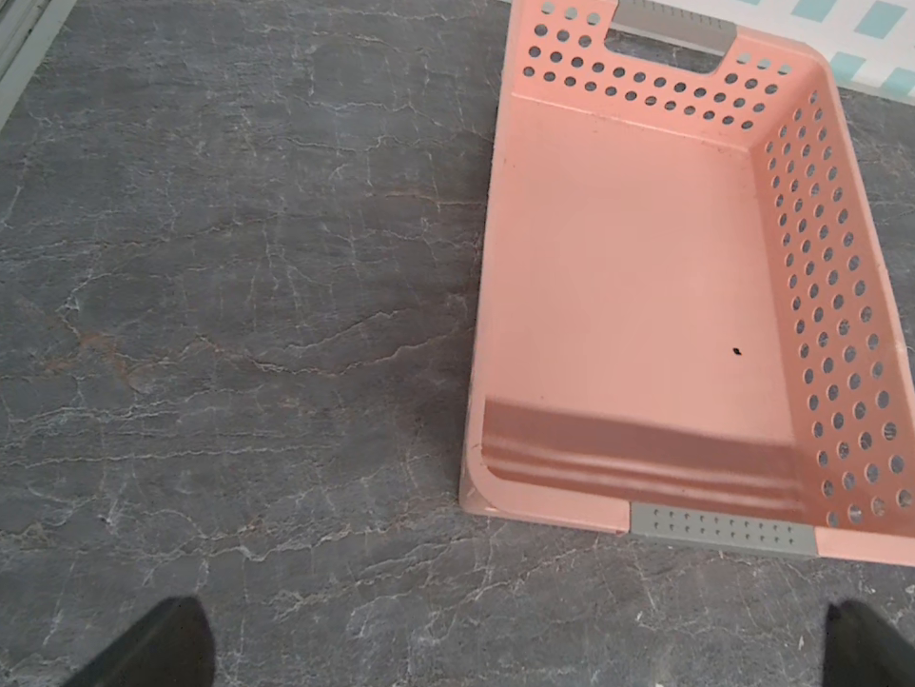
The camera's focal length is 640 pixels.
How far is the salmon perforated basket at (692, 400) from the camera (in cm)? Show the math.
Actual size ≈ 22.0 cm
Edges: (485, 247), (890, 287)
Size in pixels = √((890 - 485)² + (287 - 247)²) = 407 px
Distance = focal length · actual size / size in pixels = 640 · 22.0 / 407 = 34.6 cm
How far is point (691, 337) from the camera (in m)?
0.39
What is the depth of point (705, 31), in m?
0.40
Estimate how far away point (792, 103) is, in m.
0.43
